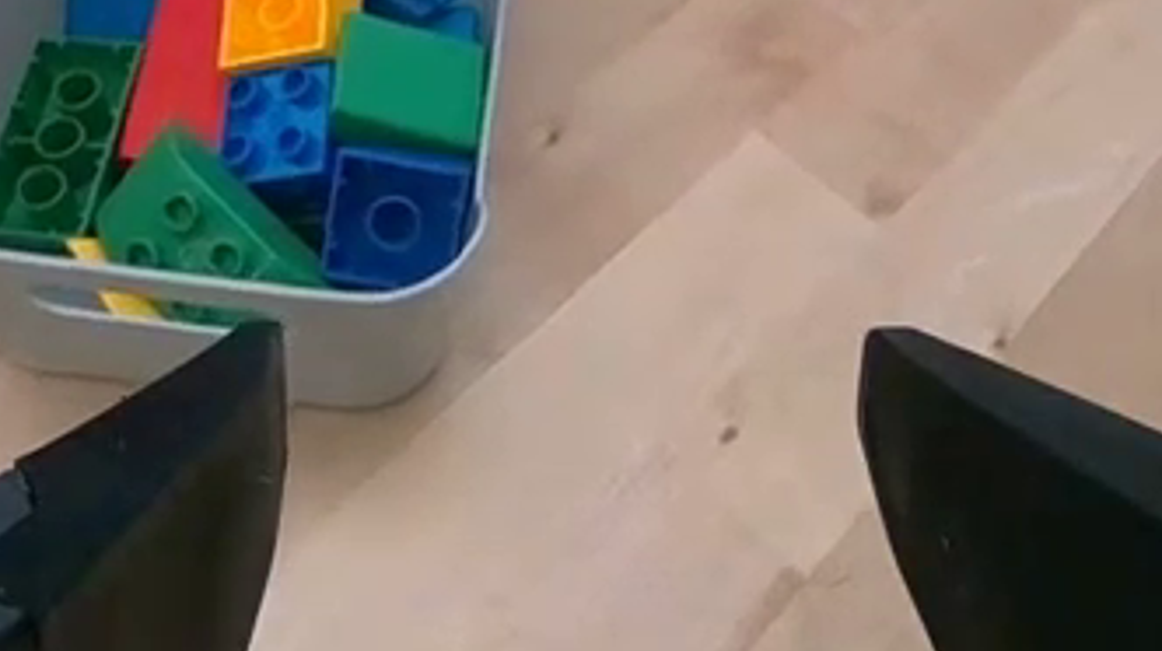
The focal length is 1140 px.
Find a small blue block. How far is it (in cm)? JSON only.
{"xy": [397, 222], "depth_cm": 28.3}
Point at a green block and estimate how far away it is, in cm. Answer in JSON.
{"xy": [411, 71], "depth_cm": 29.4}
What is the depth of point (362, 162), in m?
0.283
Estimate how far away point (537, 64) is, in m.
0.359
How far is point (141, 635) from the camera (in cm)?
7.2
